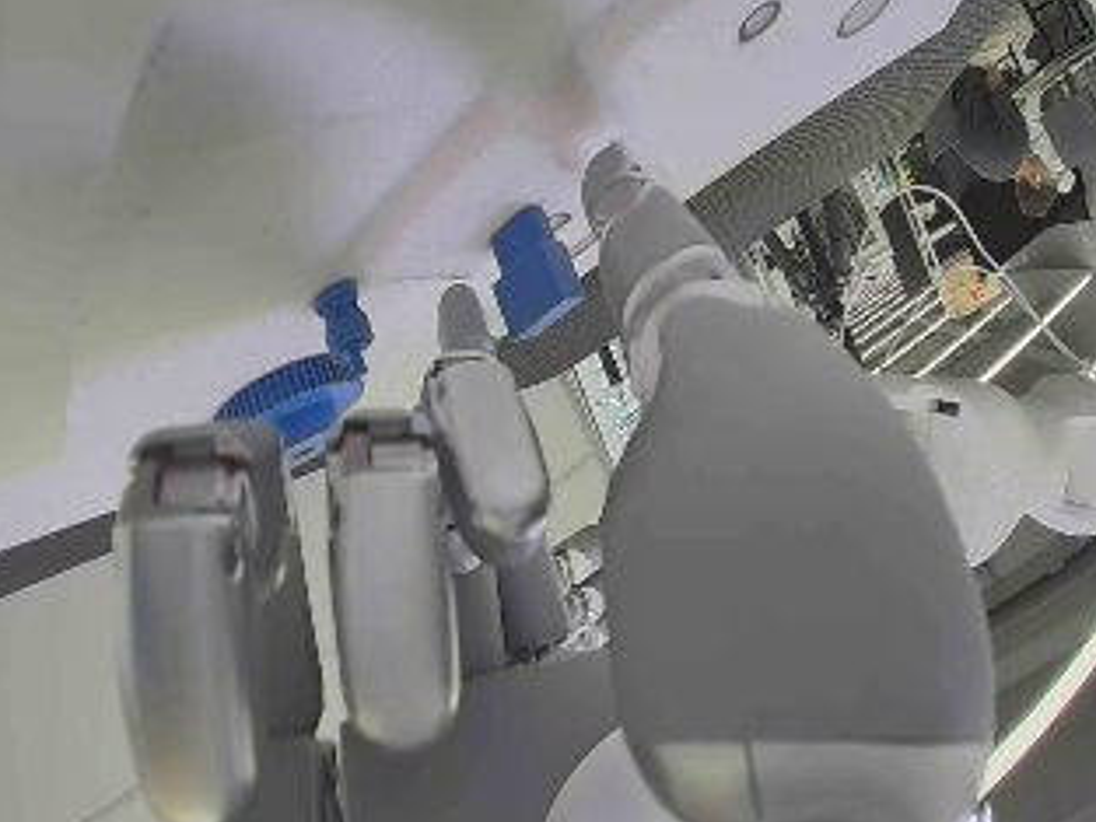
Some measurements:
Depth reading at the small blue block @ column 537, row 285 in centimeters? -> 13.3
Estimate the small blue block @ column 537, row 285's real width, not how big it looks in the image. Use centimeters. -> 2.3
